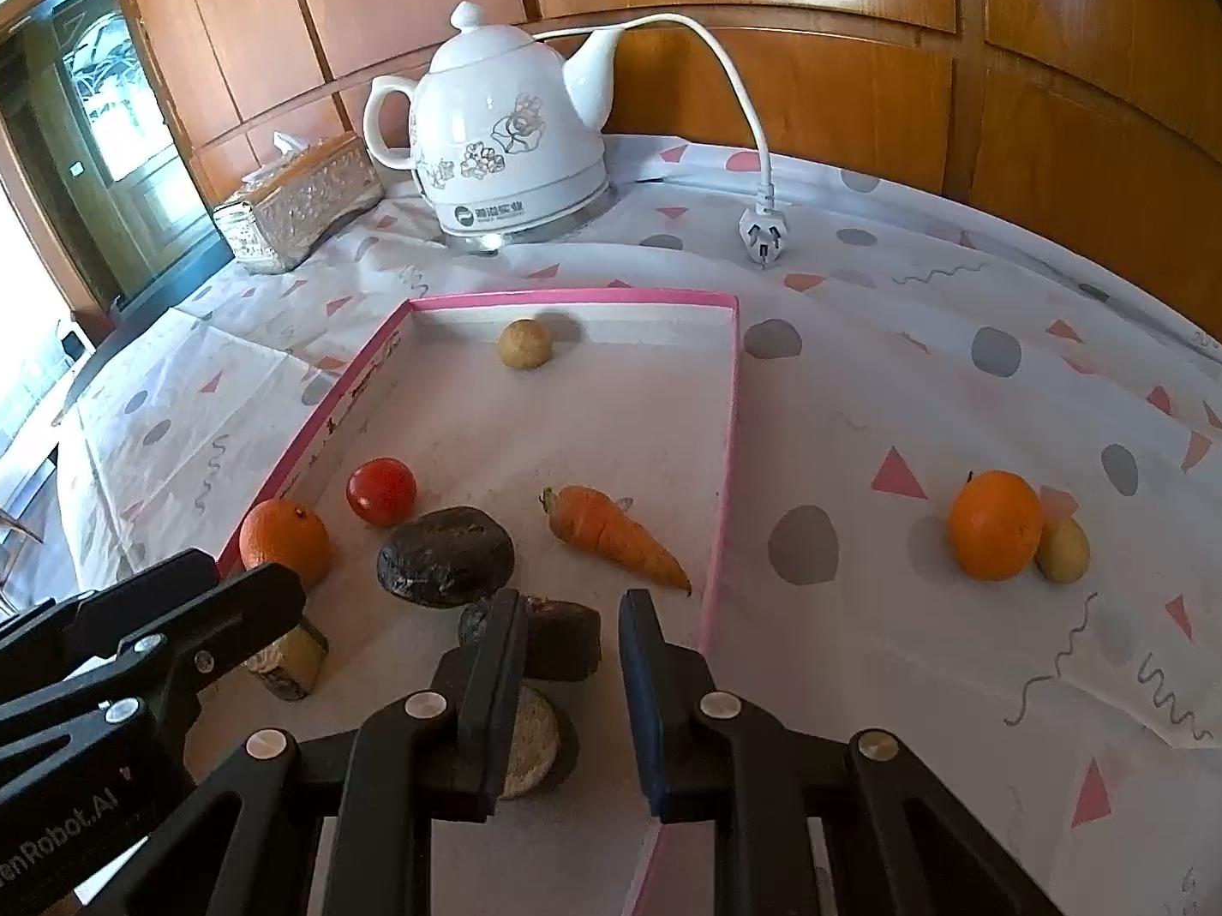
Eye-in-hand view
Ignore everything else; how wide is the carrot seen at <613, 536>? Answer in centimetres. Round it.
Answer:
around 2 centimetres
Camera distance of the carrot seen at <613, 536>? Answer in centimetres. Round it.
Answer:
around 18 centimetres
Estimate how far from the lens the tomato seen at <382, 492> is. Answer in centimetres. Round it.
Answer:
around 20 centimetres
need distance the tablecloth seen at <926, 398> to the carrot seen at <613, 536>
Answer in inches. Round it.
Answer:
around 7 inches
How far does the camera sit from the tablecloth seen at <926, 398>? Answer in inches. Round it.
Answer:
around 8 inches
